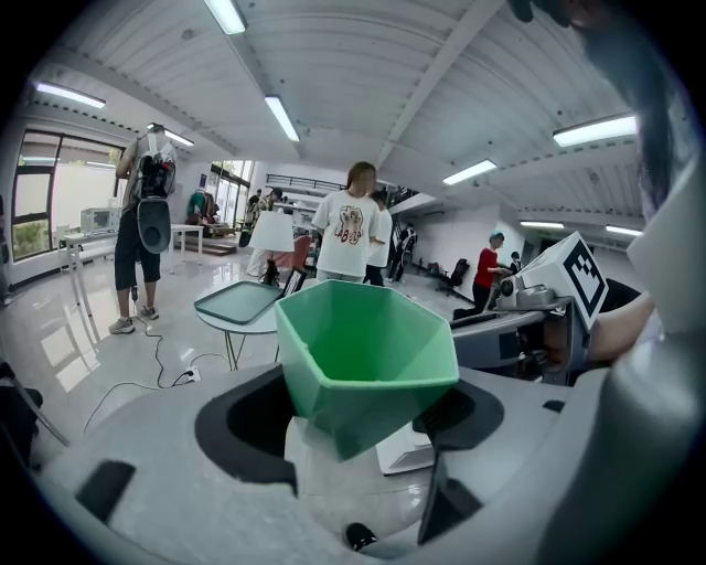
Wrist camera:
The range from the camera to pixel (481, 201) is three hundred forty-eight centimetres.
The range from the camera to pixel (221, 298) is fifty-four centimetres.
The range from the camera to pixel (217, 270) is two hundred fifty-one centimetres.
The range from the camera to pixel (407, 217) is five hundred sixty-eight centimetres.
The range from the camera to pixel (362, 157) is three hundred twenty-two centimetres.
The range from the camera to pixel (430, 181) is three hundred forty-nine centimetres.
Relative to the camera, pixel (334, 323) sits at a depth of eleven centimetres.
